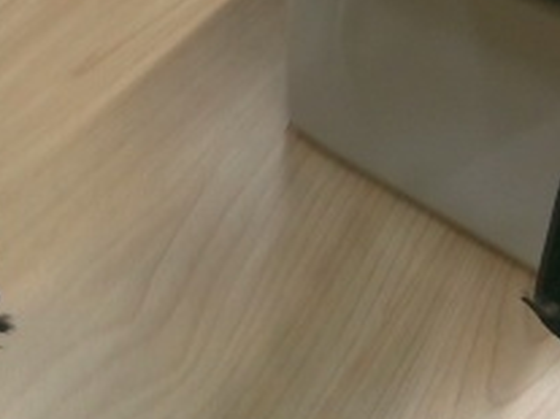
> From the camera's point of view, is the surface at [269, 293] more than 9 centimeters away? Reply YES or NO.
YES
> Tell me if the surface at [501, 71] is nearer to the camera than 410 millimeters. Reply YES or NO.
YES
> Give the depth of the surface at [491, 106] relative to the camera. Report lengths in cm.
Depth: 18.7 centimeters.
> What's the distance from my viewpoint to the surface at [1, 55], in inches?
The camera is 11.0 inches from the surface at [1, 55].
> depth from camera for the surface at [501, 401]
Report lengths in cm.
Depth: 21.0 centimeters.
